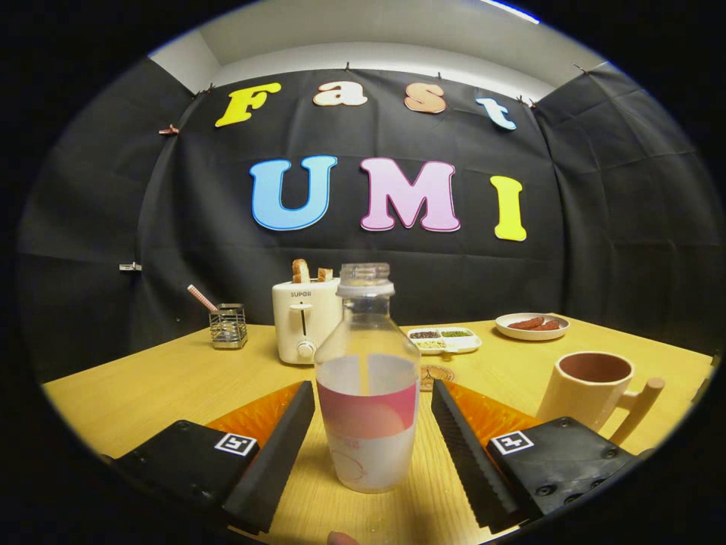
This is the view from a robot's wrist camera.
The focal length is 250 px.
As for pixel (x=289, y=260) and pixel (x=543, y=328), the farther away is pixel (x=289, y=260).
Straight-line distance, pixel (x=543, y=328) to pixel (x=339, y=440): 58.2 cm.
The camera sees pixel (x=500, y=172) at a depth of 83.5 cm.
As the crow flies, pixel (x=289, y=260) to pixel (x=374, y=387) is 68.0 cm.
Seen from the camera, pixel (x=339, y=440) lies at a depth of 11.7 cm.
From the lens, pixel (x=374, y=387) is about 11.2 cm away.
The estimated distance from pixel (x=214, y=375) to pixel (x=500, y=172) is 116.7 cm.
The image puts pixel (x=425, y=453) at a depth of 16.6 cm.
